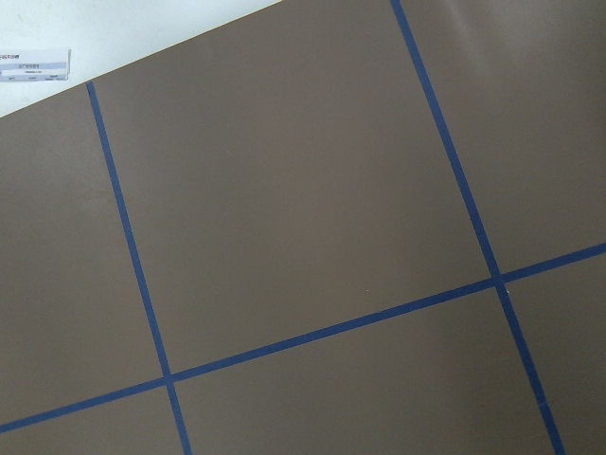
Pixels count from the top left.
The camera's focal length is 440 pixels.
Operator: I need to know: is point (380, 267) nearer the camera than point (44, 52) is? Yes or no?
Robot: yes
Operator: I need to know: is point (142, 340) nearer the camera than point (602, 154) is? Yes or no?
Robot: no
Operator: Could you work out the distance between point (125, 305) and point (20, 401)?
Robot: 8 in
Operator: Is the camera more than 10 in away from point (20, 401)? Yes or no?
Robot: yes
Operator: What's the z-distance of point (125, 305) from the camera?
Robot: 22 in
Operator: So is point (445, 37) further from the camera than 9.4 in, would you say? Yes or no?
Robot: yes
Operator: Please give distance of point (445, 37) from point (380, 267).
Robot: 11 in
